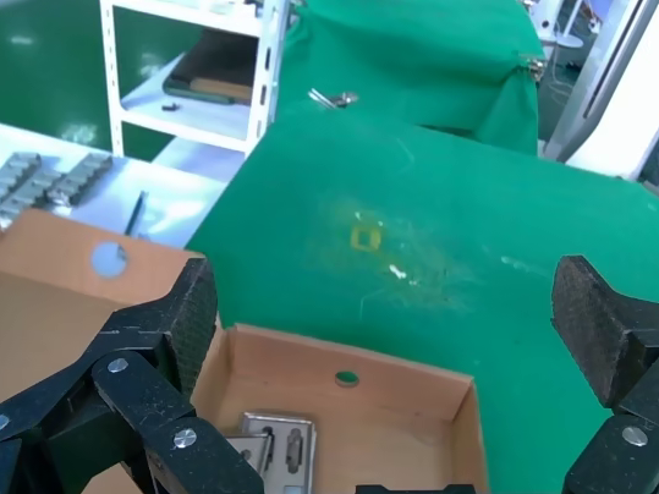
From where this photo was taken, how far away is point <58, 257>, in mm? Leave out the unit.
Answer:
369
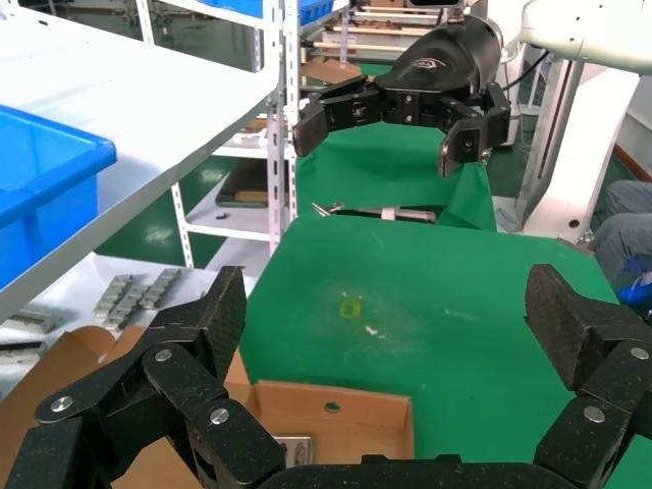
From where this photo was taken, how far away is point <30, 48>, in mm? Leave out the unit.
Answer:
690
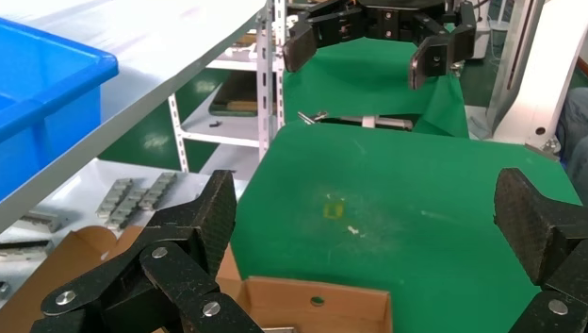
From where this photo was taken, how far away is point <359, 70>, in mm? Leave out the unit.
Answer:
1336
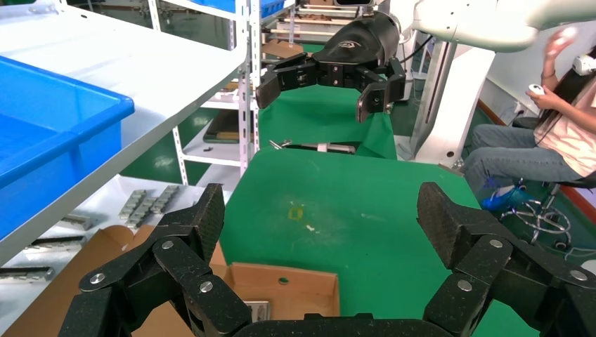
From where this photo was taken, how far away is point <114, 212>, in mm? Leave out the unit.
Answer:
806
